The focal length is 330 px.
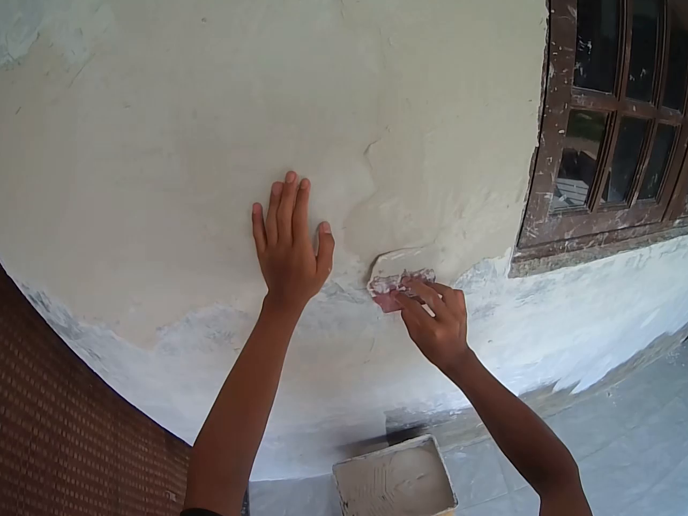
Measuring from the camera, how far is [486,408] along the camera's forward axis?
1.328ft

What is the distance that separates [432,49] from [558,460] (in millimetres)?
545

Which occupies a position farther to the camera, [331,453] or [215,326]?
[331,453]

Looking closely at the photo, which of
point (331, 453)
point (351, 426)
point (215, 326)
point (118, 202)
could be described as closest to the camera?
point (118, 202)

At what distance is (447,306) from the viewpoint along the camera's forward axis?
42.9 cm

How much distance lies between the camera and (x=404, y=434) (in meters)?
1.017

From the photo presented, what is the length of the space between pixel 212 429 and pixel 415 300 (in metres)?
0.320

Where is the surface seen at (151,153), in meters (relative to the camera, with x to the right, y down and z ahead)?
(-0.220, -0.119, 0.316)

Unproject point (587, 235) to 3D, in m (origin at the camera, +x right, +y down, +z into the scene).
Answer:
(0.495, -0.048, 0.536)

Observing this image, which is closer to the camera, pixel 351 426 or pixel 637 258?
pixel 637 258

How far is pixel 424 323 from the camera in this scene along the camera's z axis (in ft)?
1.427

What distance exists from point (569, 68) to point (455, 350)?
1.441 ft

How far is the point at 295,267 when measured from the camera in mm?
398

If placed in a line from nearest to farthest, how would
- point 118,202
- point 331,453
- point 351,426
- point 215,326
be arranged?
point 118,202 < point 215,326 < point 351,426 < point 331,453

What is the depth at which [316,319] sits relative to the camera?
53.6cm

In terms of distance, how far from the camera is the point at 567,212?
1.632 ft

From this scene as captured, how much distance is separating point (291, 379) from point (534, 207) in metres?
0.570

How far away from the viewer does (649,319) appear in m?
0.839

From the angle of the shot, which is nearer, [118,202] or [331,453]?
[118,202]

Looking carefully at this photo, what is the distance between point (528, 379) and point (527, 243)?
606mm

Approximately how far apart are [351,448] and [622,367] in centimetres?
139.8

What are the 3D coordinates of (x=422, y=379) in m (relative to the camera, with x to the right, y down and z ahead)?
(0.193, 0.297, 0.753)

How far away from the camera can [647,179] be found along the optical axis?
47.9 cm
